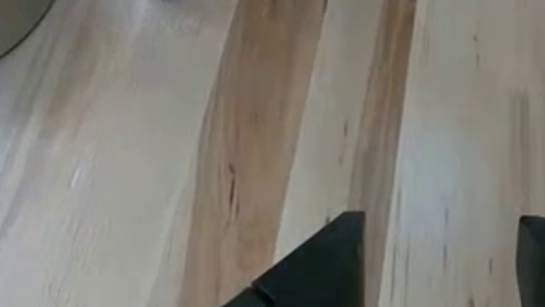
The depth of the surface at <28, 170> is 286 millimetres.
The surface at <389, 111> appears at a camera distance of 271 millimetres.
The depth of the surface at <352, 300> is 86 millimetres.
Measured from the camera, the surface at <0, 17> is 300 millimetres away.
The scene depth at the surface at <148, 124> is 287 millimetres.
The picture puts the surface at <188, 238> at a depth of 260 millimetres.
